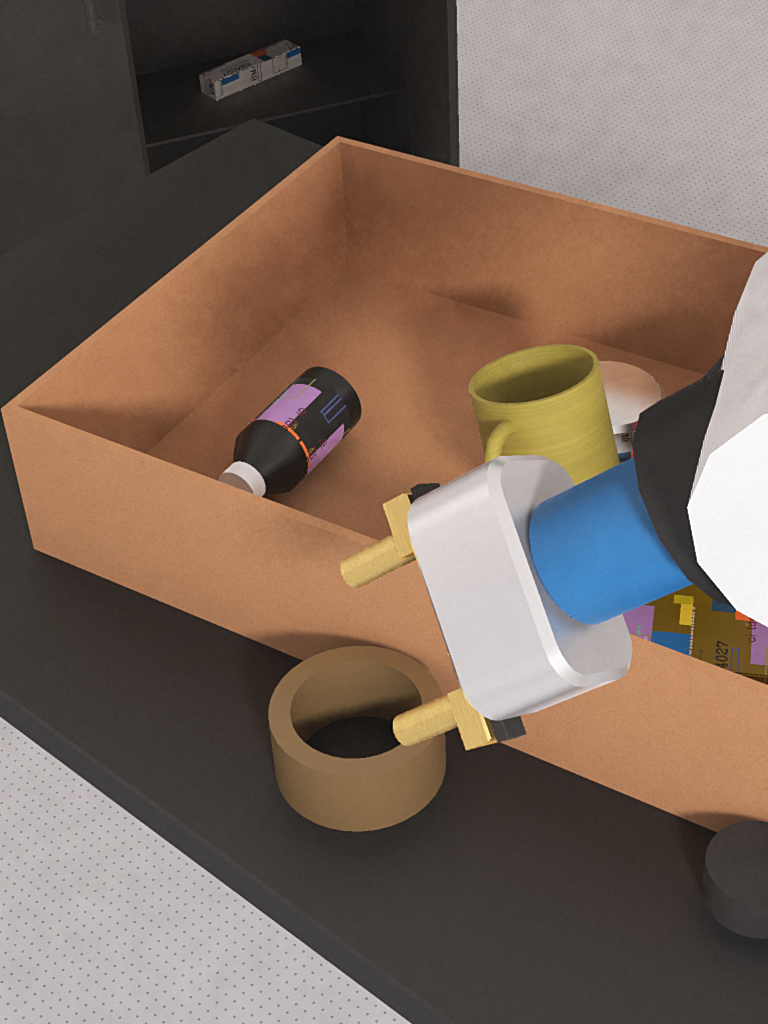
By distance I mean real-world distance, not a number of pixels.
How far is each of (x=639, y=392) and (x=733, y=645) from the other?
23.2 cm

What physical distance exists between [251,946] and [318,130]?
1787mm

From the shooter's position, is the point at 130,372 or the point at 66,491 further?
the point at 130,372

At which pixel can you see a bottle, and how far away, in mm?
[293,433], 1175 mm

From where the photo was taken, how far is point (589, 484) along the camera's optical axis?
0.64 meters

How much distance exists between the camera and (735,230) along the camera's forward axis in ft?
10.20

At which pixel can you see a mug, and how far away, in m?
(551,420), 1.078 m

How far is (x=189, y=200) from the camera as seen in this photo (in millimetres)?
1520

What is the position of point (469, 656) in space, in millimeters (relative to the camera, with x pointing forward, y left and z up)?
(664, -33, -56)

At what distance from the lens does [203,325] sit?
1.25m

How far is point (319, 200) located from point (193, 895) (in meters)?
1.01

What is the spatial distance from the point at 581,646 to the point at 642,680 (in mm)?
279

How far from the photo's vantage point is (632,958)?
90.4 cm

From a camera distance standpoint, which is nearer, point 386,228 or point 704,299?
point 704,299

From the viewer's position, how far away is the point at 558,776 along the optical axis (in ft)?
3.28

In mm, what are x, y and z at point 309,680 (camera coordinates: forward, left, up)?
(1005, 44, -99)

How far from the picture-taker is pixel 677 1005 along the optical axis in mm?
881

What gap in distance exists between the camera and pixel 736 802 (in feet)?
3.08
